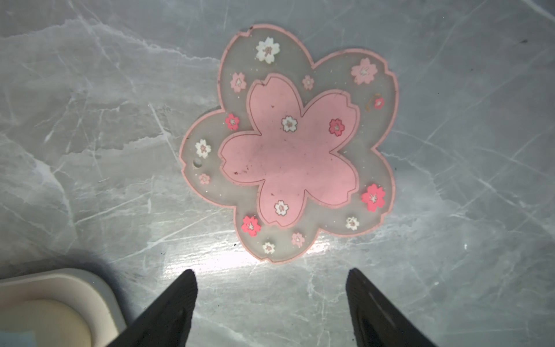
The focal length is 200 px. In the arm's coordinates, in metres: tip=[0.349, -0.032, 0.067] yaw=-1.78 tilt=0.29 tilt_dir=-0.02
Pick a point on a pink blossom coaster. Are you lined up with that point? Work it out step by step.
Pink blossom coaster: pixel (280, 157)
Going straight down, the gripper lands at: (272, 224)
Offset right in the picture ~ 0.005 m
Offset up in the picture ~ 0.048 m
Picture right, in the arm's axes = (cos(yaw), sin(yaw)) = (cos(-1.78), sin(-1.78)) = (-0.208, -0.978)
Picture up, in the arm's axes = (-sin(yaw), cos(yaw)) = (0.978, -0.208)
Move = offset right * picture right + offset up * picture up = 0.005 * (-0.208, -0.978) + 0.048 * (0.978, -0.208) = (0.046, -0.015) m
Goal = tip + move = (0.349, -0.032) + (0.046, -0.015) = (0.395, -0.047) m
Length of the move = sqrt(0.046**2 + (-0.015)**2) = 0.048 m
Lined up (within 0.02 m)? 0.048 >= 0.02, so no
